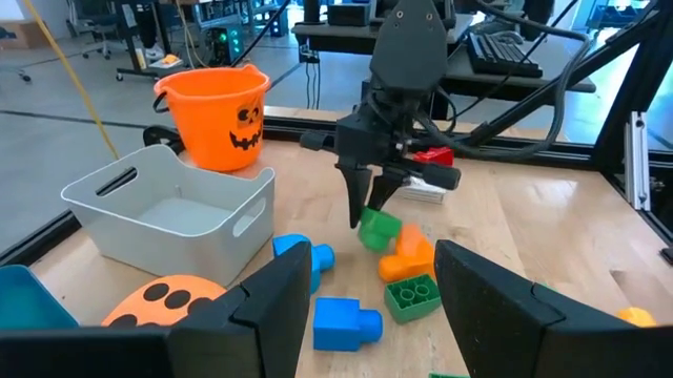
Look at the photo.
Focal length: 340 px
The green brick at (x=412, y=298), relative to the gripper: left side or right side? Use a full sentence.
Measured against the claw, the green brick at (x=412, y=298) lies right.
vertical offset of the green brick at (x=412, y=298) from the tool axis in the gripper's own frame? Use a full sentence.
The TCP, moving up or down in the gripper's own frame to center on the green brick at (x=412, y=298), needs to go 14.5 cm down.
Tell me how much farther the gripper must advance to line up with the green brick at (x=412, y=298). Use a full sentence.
In the gripper's forward direction, the gap from the tips to the green brick at (x=412, y=298) measures 16.6 cm.
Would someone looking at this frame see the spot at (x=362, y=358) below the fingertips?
Yes.
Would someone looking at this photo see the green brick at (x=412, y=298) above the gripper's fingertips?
No.
